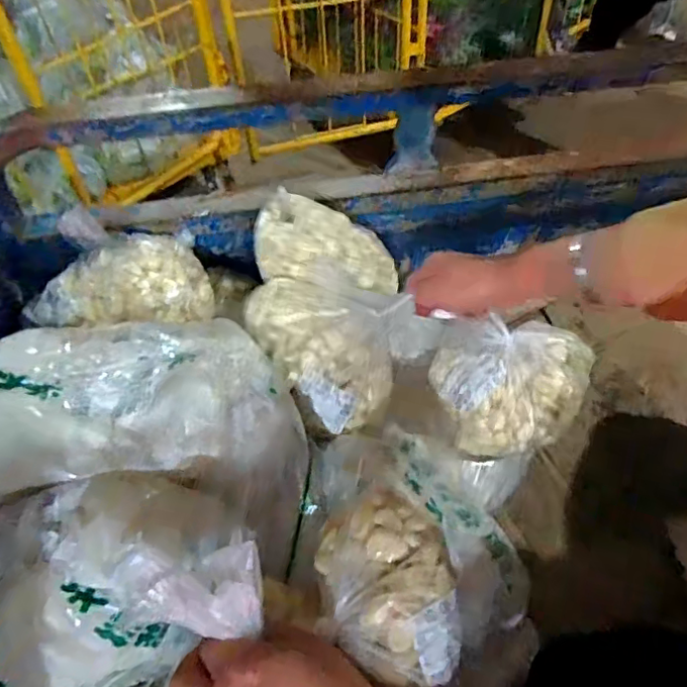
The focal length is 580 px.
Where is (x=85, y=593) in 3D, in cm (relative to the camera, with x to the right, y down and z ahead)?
(-16.7, 16.2, 39.9)

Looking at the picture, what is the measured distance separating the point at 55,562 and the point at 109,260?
33.9cm

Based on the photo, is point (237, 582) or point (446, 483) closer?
point (237, 582)

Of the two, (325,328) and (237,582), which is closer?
(237,582)

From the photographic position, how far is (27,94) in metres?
1.36

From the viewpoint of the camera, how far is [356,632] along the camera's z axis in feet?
1.29

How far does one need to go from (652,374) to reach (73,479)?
0.71 meters

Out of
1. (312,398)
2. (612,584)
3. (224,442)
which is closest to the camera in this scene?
(224,442)

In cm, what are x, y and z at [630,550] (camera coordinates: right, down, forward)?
(33.0, 23.7, 64.7)

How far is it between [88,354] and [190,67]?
4.033 feet

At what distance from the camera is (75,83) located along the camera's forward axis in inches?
55.17

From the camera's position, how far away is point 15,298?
68.5 centimetres

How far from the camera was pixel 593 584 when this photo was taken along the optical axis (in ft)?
2.09

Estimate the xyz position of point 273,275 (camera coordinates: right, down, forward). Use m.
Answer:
(-0.074, -0.073, 0.624)

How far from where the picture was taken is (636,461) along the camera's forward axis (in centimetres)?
69.5

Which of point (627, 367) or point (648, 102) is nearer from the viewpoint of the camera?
point (648, 102)

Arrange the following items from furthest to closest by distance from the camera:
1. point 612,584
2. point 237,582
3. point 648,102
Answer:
point 648,102
point 612,584
point 237,582

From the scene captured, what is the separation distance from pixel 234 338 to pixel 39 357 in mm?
166

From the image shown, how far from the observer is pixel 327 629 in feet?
1.34

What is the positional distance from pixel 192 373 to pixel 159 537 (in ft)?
0.42

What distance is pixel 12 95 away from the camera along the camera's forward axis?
134.0 cm

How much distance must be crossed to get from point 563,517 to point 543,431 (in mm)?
136

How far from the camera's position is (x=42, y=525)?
430 mm
